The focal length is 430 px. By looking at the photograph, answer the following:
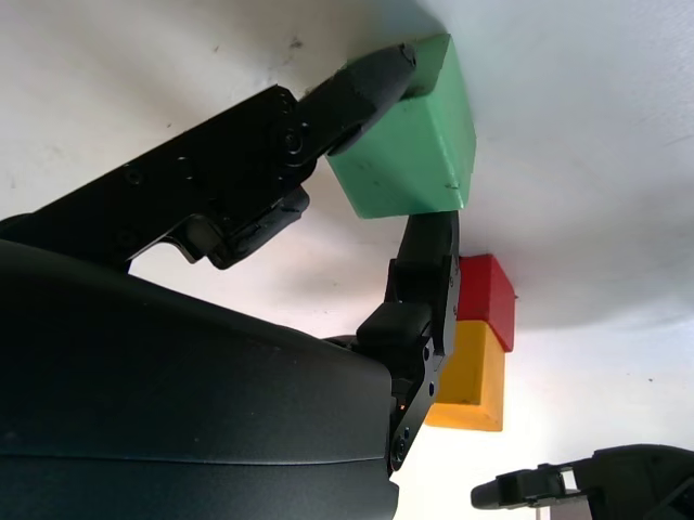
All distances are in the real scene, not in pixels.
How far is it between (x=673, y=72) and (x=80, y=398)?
0.194 m

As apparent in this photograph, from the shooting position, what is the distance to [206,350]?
0.200ft

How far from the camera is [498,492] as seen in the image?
13.53 inches

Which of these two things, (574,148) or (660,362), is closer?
(574,148)

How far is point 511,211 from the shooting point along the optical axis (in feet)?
0.737

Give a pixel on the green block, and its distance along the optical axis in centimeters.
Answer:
(418, 141), 13.2 centimeters

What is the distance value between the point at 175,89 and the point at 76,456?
19.9 cm

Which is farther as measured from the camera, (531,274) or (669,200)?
(531,274)

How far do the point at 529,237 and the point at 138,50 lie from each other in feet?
0.716

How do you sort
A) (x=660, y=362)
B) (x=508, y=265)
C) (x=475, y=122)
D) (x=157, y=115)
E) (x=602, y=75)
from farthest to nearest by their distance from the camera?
(x=660, y=362)
(x=508, y=265)
(x=157, y=115)
(x=475, y=122)
(x=602, y=75)

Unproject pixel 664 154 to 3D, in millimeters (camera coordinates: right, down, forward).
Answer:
(129, -45, 176)

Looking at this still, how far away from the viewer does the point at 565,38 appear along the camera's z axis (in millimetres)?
147

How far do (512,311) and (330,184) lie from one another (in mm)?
138

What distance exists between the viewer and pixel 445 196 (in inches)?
5.71

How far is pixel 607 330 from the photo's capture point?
306 millimetres

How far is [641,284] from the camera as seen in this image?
25.3 cm

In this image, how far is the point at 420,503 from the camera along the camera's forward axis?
36.70 inches

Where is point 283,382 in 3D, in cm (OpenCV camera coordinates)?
(-1.2, 2.0, 7.1)
